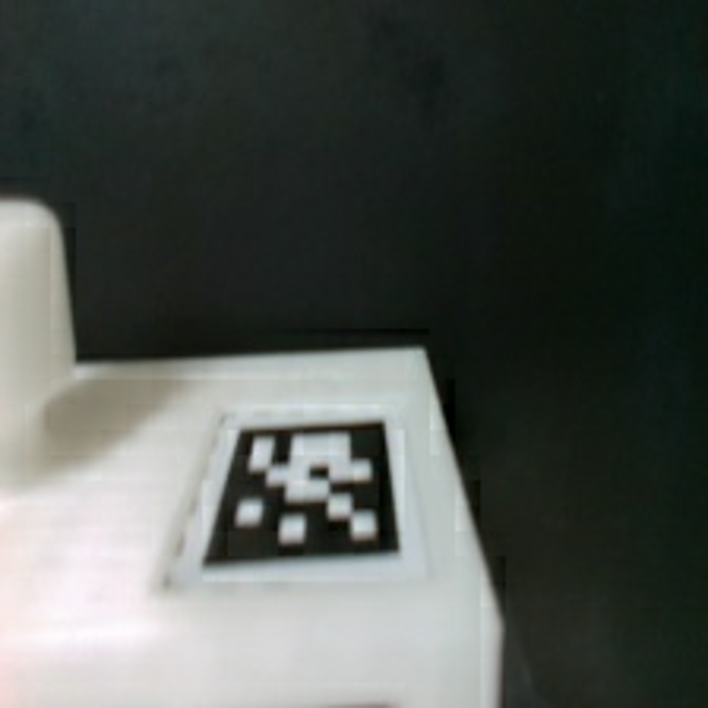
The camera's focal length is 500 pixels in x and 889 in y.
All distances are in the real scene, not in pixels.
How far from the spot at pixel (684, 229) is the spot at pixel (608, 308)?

around 1.5 cm

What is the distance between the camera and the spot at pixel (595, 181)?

around 8.6 cm

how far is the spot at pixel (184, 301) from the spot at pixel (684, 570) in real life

around 9.9 cm

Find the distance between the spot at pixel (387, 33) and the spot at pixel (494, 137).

around 2.1 cm

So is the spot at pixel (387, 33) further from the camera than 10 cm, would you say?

no

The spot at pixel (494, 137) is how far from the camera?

around 8.4 cm

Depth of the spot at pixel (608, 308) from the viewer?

around 8.9 cm

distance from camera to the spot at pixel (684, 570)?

around 9.8 cm

